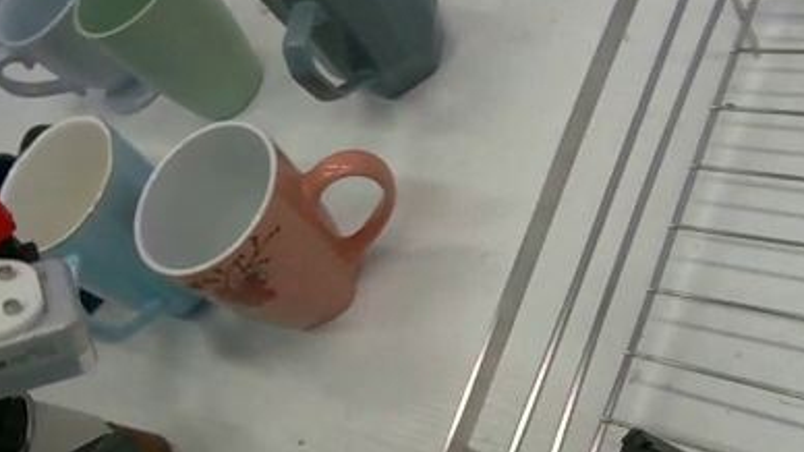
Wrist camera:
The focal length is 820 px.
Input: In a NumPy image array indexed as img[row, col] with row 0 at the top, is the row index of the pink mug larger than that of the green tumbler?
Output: Yes
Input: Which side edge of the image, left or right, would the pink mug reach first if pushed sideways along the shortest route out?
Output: Left
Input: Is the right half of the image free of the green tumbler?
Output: Yes
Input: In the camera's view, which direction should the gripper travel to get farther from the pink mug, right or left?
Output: Right
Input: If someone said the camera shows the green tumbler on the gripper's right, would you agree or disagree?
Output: Disagree
